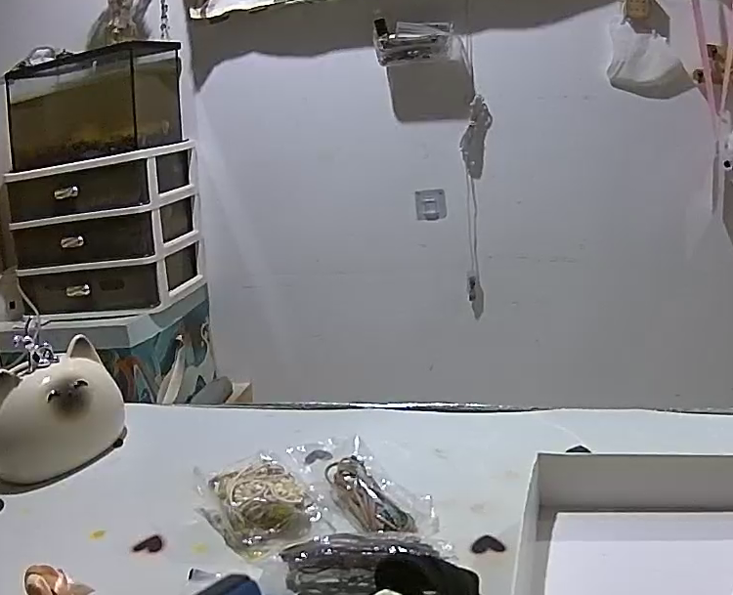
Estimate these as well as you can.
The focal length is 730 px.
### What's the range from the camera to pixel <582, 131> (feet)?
approximately 4.1 ft

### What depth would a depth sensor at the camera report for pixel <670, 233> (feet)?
approximately 4.1 ft

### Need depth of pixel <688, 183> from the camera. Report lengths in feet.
approximately 4.0 ft

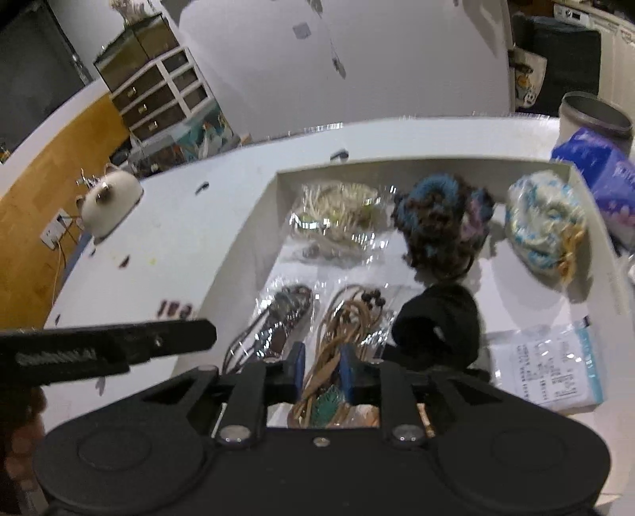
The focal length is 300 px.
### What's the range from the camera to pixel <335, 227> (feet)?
approximately 0.9 ft

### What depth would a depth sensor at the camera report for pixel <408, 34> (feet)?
approximately 2.2 ft

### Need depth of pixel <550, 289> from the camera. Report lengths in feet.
approximately 0.6 ft

